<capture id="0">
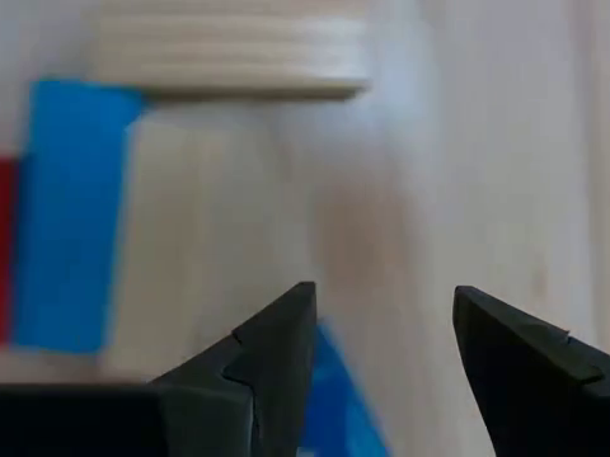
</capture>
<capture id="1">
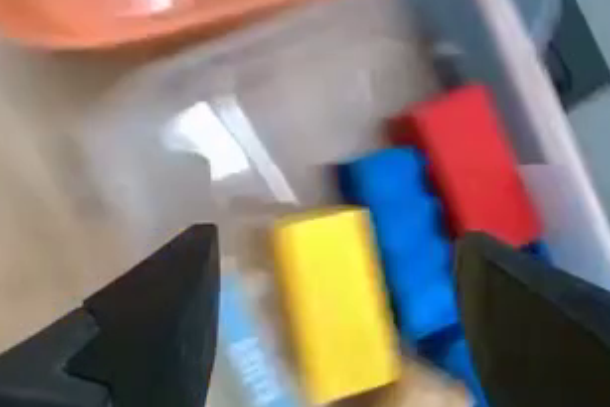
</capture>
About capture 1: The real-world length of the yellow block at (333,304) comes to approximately 6.2 centimeters.
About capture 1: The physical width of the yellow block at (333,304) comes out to 3.4 centimeters.
